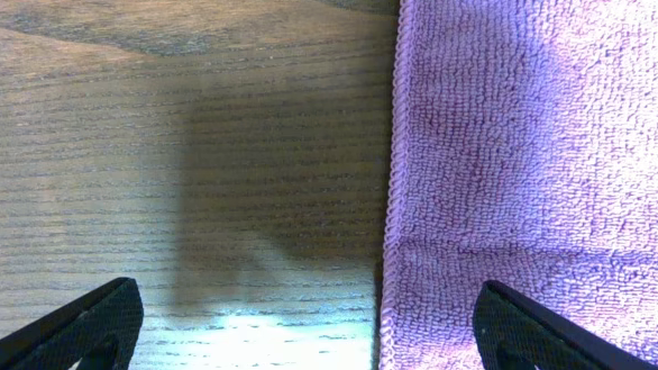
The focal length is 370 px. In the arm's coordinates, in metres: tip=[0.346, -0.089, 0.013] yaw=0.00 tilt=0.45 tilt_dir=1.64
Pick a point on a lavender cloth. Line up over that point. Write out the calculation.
Lavender cloth: pixel (523, 204)
Spot straight below the gripper: (303, 271)
Error right in the picture ≈ 0.069 m
Error up in the picture ≈ 0.023 m
Picture right, in the arm's axes = (cos(yaw), sin(yaw)) = (cos(0.00), sin(0.00)) = (1.000, 0.000)
Picture up, in the arm's axes = (-sin(yaw), cos(yaw)) = (0.000, 1.000)
Move = error right · picture right + error up · picture up = 0.069 · (1.000, 0.000) + 0.023 · (0.000, 1.000) = (0.069, 0.023) m
New position = tip + move = (0.346, -0.089) + (0.069, 0.023) = (0.415, -0.066) m
Distance to move = √(0.069² + 0.023²) = 0.073 m
Lined up before moving (within 0.02 m)? 0.073 ≥ 0.02, so no
